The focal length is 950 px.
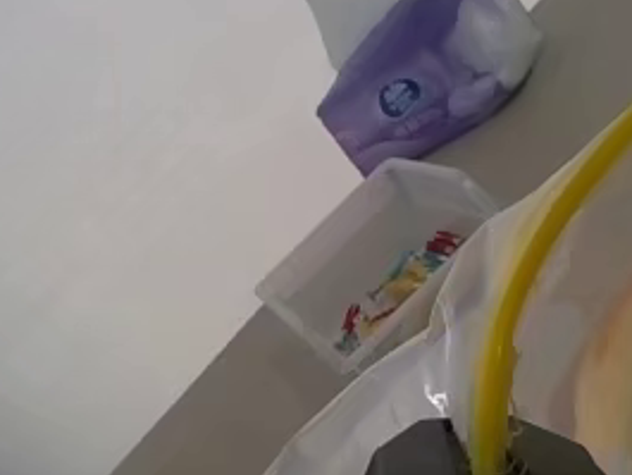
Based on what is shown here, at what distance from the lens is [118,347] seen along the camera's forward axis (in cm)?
83.9

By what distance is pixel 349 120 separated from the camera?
62.7 cm

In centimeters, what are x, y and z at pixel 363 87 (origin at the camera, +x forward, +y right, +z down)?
(61.9, 3.1, -9.5)

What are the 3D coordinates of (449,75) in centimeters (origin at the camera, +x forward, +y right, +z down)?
(59.2, 8.3, -9.9)

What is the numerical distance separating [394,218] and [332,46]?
19.9 cm

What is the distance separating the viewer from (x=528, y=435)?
8.1cm

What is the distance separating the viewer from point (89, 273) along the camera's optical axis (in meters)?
0.830

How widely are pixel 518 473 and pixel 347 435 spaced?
0.059 m

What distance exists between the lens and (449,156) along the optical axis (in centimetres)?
59.9

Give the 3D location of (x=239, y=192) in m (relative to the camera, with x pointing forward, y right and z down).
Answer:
(0.864, -0.067, -0.039)

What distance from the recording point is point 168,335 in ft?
2.794

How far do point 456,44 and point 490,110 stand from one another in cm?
4.5

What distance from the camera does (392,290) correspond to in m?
0.484

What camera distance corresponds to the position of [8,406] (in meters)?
0.813

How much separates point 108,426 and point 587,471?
2.643 ft

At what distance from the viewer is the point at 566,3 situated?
670 millimetres
